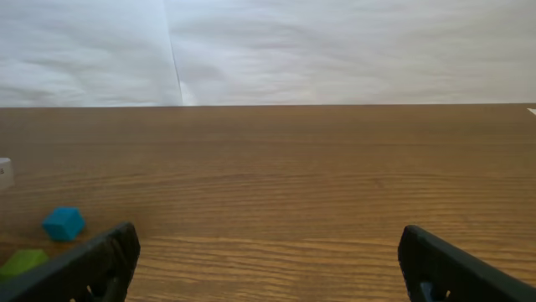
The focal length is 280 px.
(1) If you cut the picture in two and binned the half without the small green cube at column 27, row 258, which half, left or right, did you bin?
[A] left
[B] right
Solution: B
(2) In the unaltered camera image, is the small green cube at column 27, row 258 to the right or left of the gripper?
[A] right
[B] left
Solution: B
